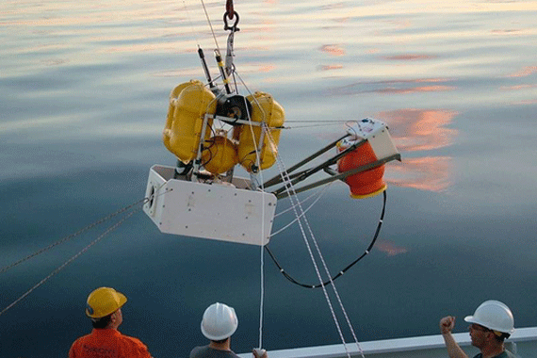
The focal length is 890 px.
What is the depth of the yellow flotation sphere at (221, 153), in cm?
474.6
